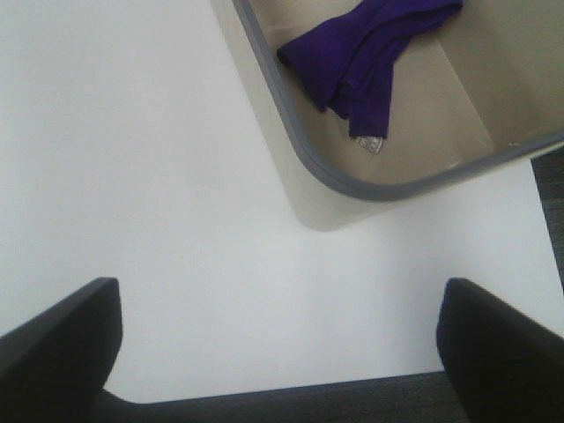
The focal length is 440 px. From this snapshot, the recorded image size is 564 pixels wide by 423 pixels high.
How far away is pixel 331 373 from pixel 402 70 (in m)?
0.311

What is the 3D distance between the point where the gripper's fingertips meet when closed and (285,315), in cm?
29.6

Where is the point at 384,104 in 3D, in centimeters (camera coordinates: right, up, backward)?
(10.2, 9.1, -43.8)

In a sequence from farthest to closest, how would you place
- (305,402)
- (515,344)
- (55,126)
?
(55,126) > (305,402) > (515,344)

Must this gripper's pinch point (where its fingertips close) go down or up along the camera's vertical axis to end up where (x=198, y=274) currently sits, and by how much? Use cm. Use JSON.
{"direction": "down", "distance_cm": 4.2}

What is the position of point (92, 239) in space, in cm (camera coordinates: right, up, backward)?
(-17.7, -4.0, -41.6)

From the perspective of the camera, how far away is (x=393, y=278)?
41.8 centimetres

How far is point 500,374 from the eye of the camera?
0.311 ft

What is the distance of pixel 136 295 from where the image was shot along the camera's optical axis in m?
0.404

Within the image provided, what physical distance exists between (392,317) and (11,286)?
1.143 ft

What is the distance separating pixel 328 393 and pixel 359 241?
13.9 centimetres

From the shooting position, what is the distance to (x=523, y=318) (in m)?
0.097

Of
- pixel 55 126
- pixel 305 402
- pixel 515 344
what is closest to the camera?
pixel 515 344

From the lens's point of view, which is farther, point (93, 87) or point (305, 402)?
point (93, 87)

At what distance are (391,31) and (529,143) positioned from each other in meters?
0.238

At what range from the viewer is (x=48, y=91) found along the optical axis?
1.476 ft

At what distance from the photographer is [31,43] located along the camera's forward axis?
0.461 m

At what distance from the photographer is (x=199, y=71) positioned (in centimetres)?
46.3

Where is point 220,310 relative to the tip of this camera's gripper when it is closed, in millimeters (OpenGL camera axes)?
(-56, -73, -284)

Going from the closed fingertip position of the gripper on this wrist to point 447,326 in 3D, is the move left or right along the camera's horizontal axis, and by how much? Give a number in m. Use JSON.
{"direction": "right", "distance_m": 0.044}

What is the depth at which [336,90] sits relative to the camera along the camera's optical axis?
44.0 centimetres

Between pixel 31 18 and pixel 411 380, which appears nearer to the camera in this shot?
pixel 411 380

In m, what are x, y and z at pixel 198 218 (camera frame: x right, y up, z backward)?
(-0.080, -0.021, -0.425)

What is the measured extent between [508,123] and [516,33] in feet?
0.277

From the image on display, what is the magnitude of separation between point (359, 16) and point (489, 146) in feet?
0.615

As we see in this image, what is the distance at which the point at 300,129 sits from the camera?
0.737ft
